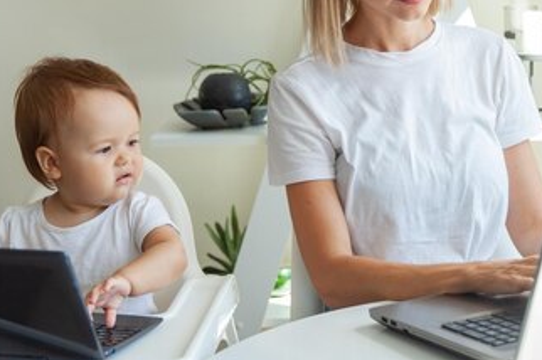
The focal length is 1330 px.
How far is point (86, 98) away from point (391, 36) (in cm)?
44

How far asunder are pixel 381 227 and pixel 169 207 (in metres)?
0.41

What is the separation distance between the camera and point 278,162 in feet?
6.12

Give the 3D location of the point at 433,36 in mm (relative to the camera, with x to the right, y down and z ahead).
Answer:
(240, -213, 1948)

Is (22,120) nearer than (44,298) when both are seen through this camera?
No

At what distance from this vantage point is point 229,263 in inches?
125

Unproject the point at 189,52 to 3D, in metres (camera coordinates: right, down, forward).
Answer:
(-0.20, -0.31, 3.21)

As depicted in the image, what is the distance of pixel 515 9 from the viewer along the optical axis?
112 inches

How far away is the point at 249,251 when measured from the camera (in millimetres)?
2876

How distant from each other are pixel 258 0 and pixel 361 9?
126 cm

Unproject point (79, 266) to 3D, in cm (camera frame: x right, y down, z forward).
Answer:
(-28, 13, 196)

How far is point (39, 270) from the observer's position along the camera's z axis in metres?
1.38

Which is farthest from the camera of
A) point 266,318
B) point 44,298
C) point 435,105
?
point 266,318

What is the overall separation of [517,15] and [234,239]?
2.83 ft

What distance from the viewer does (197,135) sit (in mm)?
2812

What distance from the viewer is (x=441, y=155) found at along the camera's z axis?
187 centimetres

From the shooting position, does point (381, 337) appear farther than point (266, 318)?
No

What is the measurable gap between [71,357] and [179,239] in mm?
482

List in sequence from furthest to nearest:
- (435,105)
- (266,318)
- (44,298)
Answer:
(266,318) → (435,105) → (44,298)

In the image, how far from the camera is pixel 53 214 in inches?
78.4

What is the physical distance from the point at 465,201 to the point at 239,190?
1.44 m

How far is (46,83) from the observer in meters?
1.92

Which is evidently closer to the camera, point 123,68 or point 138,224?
point 138,224
